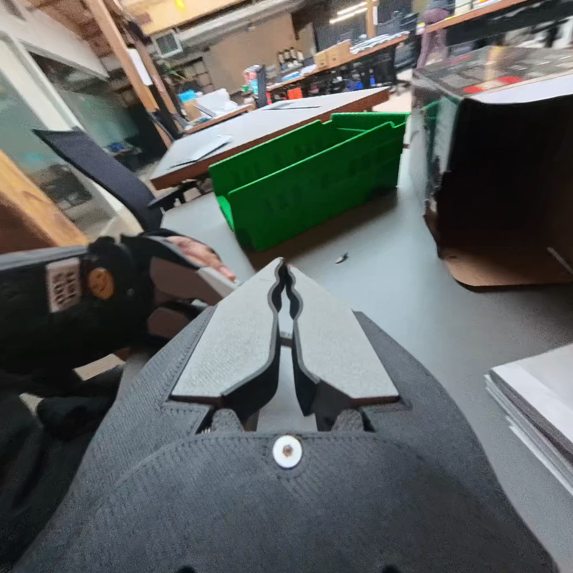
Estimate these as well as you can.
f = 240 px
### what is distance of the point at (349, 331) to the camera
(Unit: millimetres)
I'd say 86 millimetres.

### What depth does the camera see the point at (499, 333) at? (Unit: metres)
Maybe 0.186 metres.

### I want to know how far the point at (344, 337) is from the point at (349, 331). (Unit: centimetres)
Approximately 0.4 centimetres.

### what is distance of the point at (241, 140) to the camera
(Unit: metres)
Maybe 0.735 metres.

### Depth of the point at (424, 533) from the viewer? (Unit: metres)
Approximately 0.040 metres.

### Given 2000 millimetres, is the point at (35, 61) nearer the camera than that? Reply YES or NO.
NO

